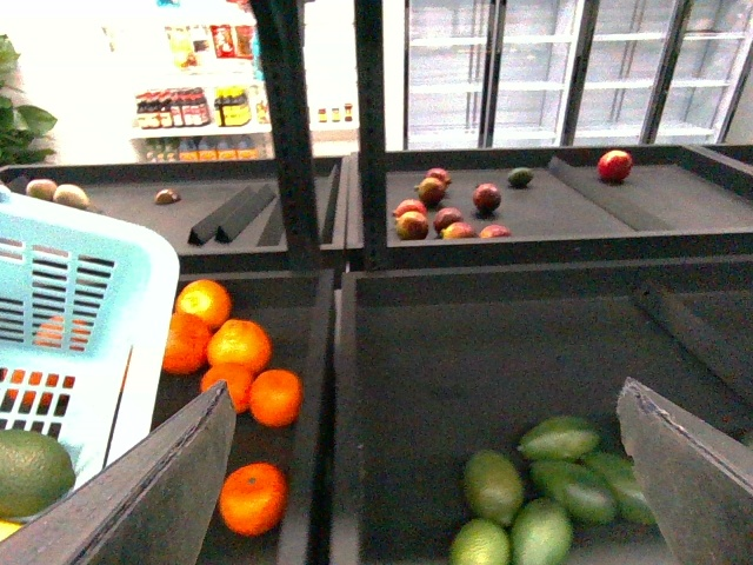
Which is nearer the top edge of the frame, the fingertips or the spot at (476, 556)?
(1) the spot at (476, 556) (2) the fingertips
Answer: (2) the fingertips
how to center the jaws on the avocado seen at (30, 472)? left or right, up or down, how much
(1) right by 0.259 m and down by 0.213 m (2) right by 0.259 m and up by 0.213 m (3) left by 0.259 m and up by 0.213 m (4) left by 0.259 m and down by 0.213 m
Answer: (4) left by 0.259 m and down by 0.213 m
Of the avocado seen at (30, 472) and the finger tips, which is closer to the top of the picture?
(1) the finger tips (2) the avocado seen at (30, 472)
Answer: (1) the finger tips
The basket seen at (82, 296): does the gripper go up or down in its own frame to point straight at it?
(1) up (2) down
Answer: (2) down
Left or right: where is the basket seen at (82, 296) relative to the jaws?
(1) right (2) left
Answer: (2) left
